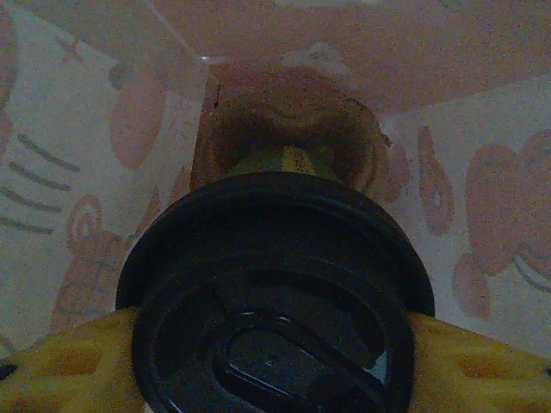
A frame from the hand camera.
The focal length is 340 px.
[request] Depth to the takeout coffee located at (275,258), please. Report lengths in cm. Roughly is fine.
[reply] 7 cm
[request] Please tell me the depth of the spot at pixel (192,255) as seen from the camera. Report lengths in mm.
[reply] 73 mm
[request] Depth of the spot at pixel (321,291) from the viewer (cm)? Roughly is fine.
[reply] 8 cm
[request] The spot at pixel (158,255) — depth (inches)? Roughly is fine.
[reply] 3 in
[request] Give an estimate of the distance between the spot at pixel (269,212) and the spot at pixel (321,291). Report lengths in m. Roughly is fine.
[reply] 0.02 m
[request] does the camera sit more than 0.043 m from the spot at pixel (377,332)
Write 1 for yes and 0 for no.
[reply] 1
